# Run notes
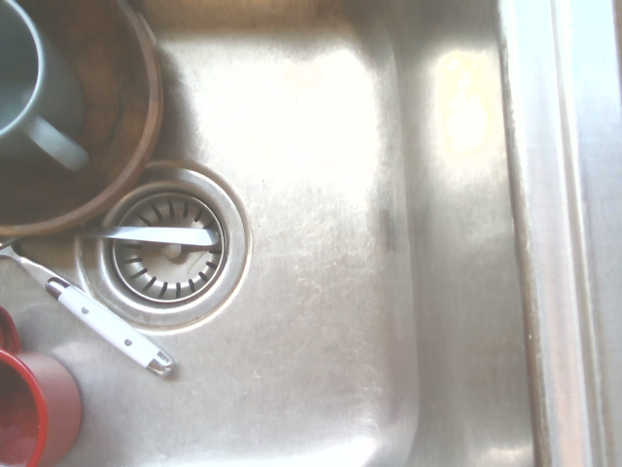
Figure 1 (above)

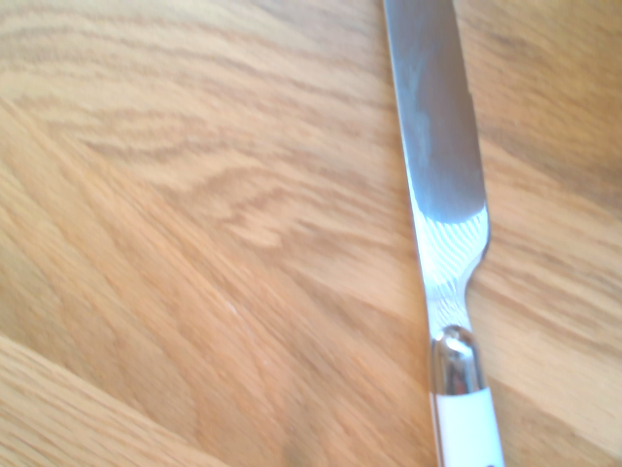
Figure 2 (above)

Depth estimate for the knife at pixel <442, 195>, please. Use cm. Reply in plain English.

The camera is separated from the knife at pixel <442, 195> by 14.2 cm.

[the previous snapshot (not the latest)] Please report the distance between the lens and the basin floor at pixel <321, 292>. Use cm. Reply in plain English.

The basin floor at pixel <321, 292> is at a depth of 38.7 cm.

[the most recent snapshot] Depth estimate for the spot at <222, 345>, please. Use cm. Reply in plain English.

Relative to the camera, the spot at <222, 345> sits at a depth of 14.8 cm.

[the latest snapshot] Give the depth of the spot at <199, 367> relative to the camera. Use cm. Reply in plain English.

Measured from the camera, the spot at <199, 367> is 14.8 cm away.

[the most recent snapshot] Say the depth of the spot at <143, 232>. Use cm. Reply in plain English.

The range from the camera to the spot at <143, 232> is 14.7 cm.

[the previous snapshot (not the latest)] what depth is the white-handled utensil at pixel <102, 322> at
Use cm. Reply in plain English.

The z-distance from the camera to the white-handled utensil at pixel <102, 322> is 37.8 cm.

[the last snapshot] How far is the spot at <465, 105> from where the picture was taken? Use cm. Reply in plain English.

The camera sees the spot at <465, 105> at a depth of 14.2 cm.

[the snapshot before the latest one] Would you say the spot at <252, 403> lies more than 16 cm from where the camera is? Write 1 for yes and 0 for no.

1

